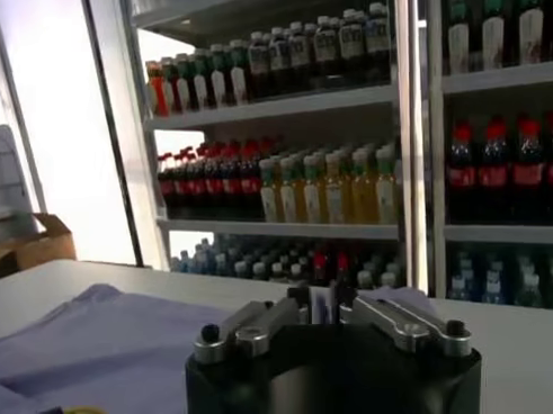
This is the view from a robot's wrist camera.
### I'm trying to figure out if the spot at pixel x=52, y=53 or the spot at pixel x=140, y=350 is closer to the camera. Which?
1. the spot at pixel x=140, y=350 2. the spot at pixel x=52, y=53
1.

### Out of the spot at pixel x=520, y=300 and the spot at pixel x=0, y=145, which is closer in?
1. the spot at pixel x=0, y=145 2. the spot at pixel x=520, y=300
2.

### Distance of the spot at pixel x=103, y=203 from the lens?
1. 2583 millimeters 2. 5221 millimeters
1.

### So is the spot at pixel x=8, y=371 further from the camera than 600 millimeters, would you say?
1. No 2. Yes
1.

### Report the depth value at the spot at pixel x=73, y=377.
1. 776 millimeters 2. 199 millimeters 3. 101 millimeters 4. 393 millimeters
4.

